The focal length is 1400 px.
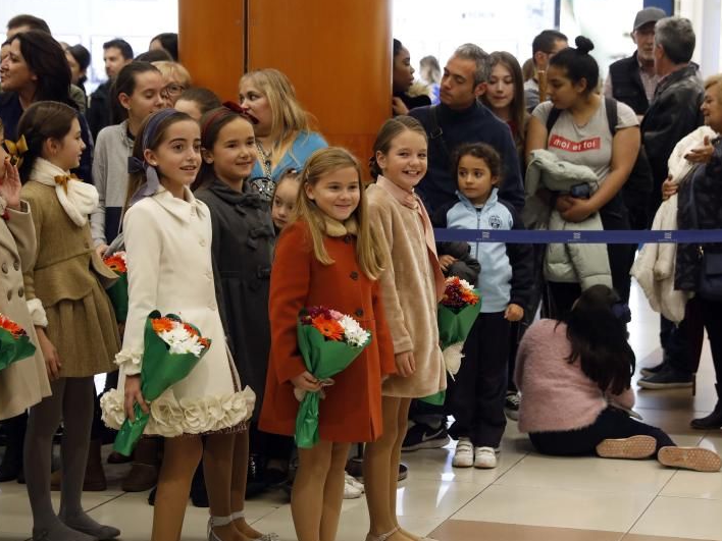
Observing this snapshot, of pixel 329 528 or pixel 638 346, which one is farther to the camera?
pixel 638 346

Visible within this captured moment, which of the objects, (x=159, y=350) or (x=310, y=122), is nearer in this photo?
(x=159, y=350)

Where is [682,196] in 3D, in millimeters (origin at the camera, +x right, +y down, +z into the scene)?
(1627, -376, 7092)

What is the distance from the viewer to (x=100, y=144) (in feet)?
20.6

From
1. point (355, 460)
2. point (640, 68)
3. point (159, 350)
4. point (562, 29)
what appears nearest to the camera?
point (159, 350)

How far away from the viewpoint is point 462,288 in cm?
523

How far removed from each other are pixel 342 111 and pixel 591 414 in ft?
5.94

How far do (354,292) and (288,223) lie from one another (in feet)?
1.00

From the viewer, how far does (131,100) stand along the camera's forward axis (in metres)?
6.08

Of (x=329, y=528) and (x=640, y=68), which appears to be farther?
(x=640, y=68)

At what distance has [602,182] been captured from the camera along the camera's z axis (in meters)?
7.09

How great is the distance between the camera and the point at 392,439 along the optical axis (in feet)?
16.0

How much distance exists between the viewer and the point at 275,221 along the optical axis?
532cm

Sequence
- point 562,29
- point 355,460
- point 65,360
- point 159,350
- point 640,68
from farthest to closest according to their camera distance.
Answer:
point 562,29, point 640,68, point 355,460, point 65,360, point 159,350

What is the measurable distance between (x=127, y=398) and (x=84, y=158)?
2144 millimetres

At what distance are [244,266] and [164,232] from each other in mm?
728

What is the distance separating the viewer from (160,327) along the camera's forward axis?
4.17 metres

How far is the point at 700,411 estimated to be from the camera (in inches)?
302

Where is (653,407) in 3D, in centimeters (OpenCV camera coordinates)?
(163, 76, 782)

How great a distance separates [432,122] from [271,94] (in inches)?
47.6

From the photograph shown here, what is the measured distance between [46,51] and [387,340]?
94.2 inches

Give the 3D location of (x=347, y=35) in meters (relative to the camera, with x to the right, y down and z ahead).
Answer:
(-0.06, -1.08, 6.43)

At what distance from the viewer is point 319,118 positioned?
6.45 meters
